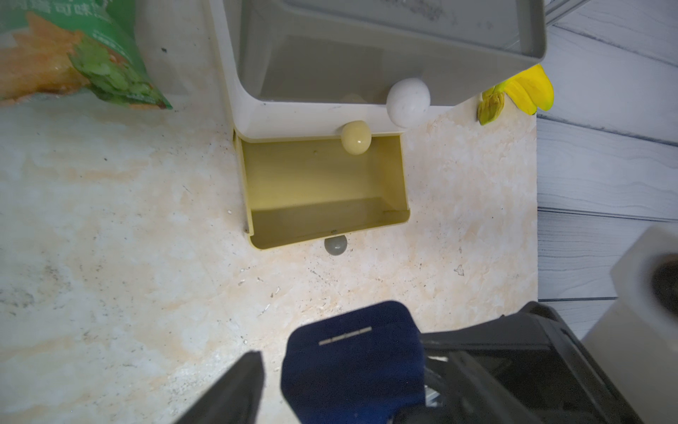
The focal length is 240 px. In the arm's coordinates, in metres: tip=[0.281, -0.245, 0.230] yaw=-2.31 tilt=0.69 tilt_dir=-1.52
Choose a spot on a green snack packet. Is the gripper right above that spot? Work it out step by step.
Green snack packet: at (71, 49)
Spot straight below the gripper: (347, 358)
Gap right in the picture ~ -0.131 m
Gap up in the picture ~ 0.169 m
Picture right, in the arm's axes = (cos(yaw), sin(yaw)) = (cos(-2.31), sin(-2.31)) = (-0.674, -0.739)
Picture up, in the arm's axes = (-sin(yaw), cos(yaw)) = (0.739, -0.674)
Move = gap right * picture right + gap up * picture up = -0.131 * (-0.674, -0.739) + 0.169 * (0.739, -0.674) = (0.213, -0.017) m
Goal = tip + move = (0.281, -0.245) + (0.213, -0.017) = (0.494, -0.262) m
Distance to move = sqrt(0.213**2 + (-0.017)**2) = 0.214 m
Lined up (within 0.02 m)? 0.214 >= 0.02, so no
